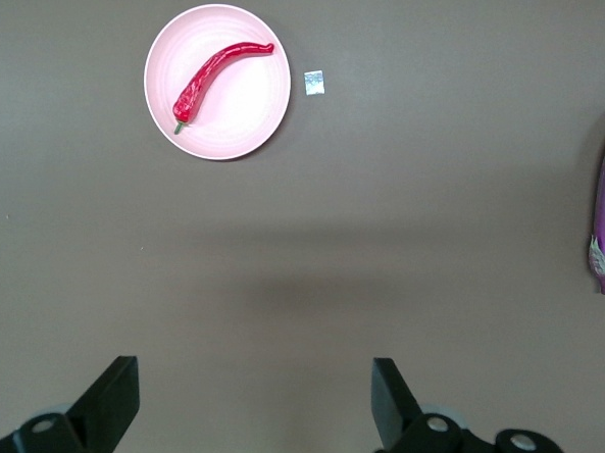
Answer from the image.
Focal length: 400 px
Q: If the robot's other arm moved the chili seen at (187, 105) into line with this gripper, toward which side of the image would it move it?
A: Right
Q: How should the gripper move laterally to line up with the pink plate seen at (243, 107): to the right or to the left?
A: Left
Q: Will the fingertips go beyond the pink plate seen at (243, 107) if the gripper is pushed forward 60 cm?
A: Yes
